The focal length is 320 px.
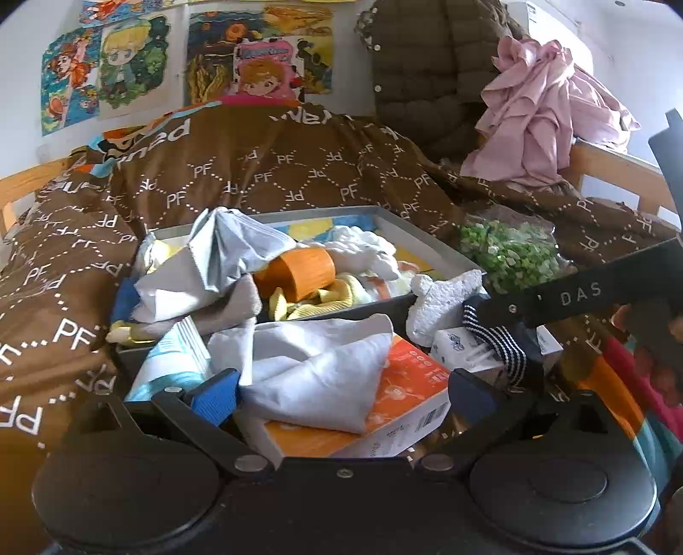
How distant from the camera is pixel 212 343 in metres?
0.18

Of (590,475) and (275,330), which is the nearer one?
(590,475)

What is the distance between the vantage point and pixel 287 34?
836mm

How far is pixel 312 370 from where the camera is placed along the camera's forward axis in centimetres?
16.3

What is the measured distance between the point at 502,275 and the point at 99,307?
0.42m

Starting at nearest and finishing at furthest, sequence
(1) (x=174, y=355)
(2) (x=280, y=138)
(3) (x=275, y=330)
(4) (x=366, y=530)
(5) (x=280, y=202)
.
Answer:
(4) (x=366, y=530), (1) (x=174, y=355), (3) (x=275, y=330), (5) (x=280, y=202), (2) (x=280, y=138)

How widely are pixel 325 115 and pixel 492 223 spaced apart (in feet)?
1.63

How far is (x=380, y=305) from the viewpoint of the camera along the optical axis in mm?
263

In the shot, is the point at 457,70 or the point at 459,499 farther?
the point at 457,70

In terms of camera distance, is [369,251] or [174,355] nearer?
[174,355]

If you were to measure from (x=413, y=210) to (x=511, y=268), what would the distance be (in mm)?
246

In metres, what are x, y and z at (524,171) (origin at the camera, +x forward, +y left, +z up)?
(0.529, -0.356, 0.245)

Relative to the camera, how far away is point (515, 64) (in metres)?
0.52

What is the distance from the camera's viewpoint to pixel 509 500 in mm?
44

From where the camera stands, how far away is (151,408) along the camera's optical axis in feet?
0.26

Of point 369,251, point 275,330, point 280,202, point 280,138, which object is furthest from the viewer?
point 280,138

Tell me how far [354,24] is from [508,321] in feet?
4.18

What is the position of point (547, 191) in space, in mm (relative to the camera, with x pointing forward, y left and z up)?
(490, -380, 195)

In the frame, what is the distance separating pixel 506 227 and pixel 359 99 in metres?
0.97

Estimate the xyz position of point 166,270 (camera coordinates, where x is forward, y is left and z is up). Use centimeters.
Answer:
(24.2, 15.3, 2.1)

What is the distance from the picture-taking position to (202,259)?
0.23 meters

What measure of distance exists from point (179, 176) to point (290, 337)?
1.439ft

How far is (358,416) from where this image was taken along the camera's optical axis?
147 millimetres
